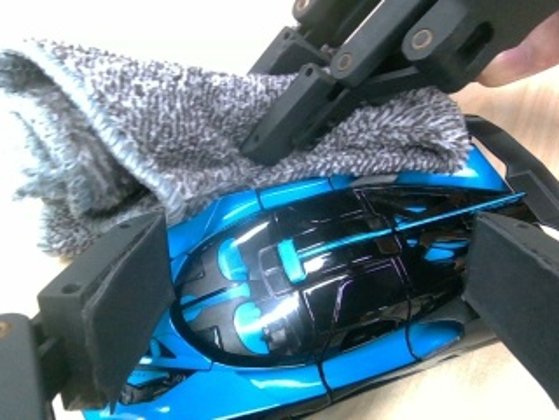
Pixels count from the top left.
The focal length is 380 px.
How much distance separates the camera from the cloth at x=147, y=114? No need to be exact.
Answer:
10cm
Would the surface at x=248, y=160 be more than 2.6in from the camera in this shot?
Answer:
yes
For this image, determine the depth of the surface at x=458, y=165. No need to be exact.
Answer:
12cm
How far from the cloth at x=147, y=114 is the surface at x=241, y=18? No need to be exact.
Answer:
13cm
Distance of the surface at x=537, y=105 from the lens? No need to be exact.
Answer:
19cm
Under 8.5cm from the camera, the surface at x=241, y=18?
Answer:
no
